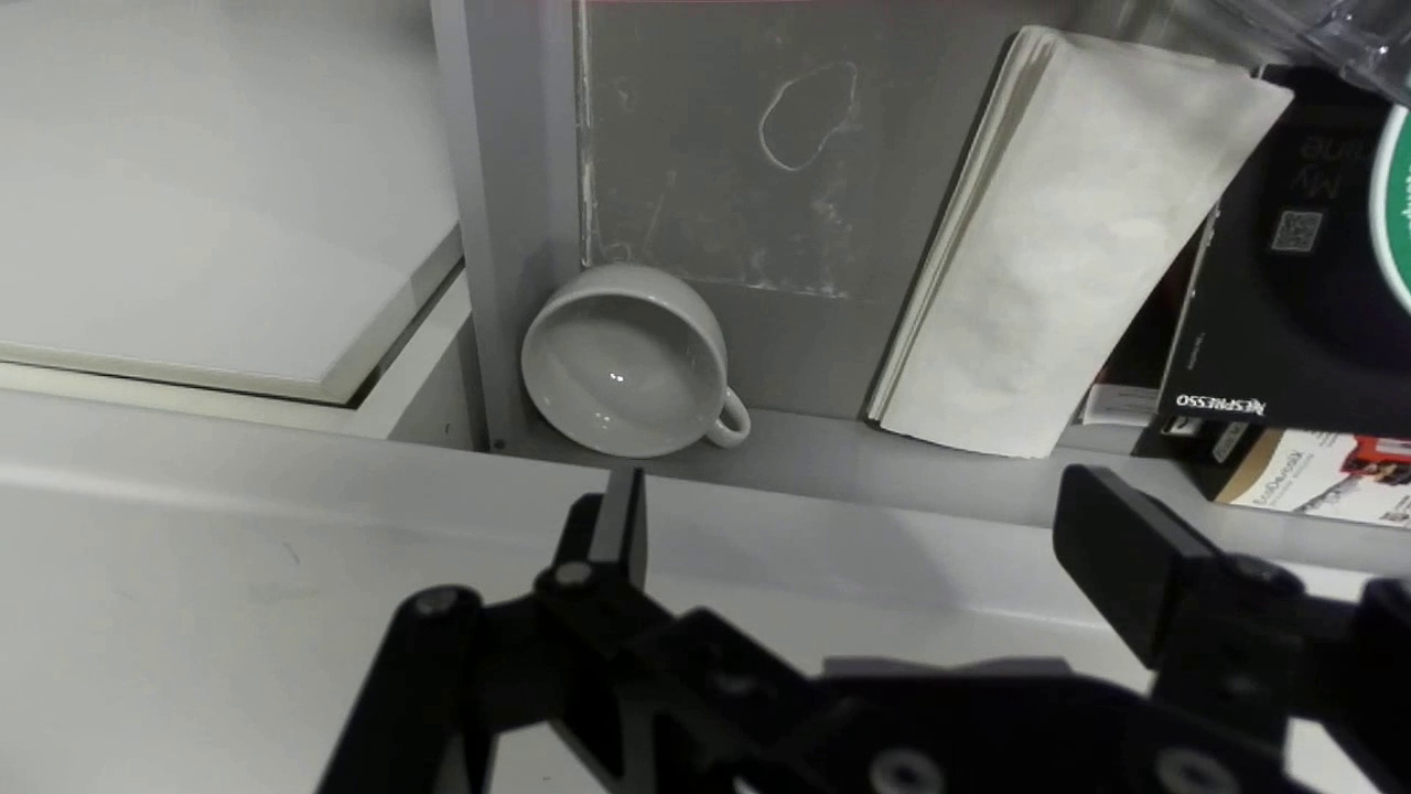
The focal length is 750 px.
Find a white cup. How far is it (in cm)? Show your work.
Pixel: (624, 358)
Opposite edges: (523, 377), (724, 347)
Span in the image = sqrt((724 - 523)^2 + (377 - 347)^2) = 203 px
Actual span: about 9.9 cm
Distance from the camera = focal length * actual span / span in the image = 750 * 9.9 / 203 = 36.6 cm
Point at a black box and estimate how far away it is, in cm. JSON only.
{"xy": [1290, 266], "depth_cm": 31.6}
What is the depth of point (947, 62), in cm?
30.5
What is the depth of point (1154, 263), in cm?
32.7
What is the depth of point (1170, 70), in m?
0.277
